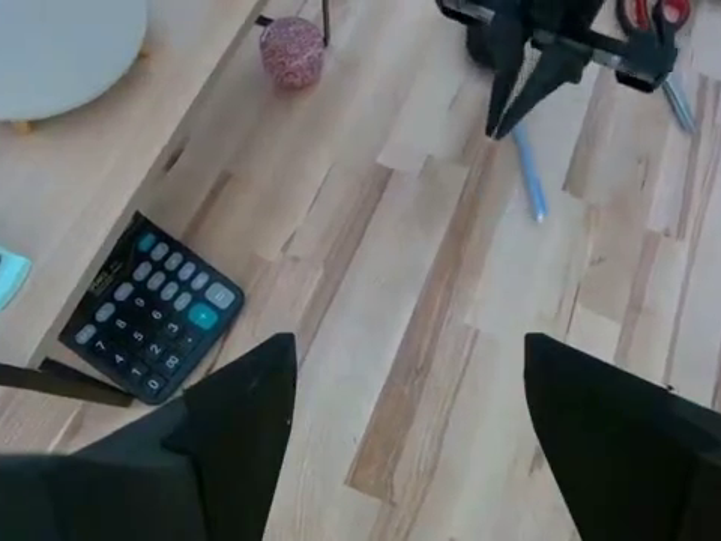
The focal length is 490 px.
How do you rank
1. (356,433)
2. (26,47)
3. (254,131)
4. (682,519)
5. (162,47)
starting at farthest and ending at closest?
(254,131)
(356,433)
(162,47)
(26,47)
(682,519)

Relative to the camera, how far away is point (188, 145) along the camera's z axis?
0.48 metres

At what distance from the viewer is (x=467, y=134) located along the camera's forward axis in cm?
50.4

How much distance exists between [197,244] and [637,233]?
42.3 centimetres

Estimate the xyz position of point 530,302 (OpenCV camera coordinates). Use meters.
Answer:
(0.156, 0.030, 0.441)

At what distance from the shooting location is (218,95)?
50.0 centimetres

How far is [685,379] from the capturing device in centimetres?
42.3

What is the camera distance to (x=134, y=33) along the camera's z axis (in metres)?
0.28

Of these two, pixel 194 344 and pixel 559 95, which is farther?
pixel 559 95

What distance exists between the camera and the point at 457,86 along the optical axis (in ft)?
1.73

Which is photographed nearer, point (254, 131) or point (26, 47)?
point (26, 47)

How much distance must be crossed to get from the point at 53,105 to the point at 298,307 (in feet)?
0.75

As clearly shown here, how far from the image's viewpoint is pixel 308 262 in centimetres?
44.2

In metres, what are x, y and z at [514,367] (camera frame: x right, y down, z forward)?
(0.133, 0.084, 0.418)

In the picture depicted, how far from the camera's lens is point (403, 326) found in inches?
16.75

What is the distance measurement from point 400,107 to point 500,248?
183 millimetres

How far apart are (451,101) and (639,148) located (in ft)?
0.68
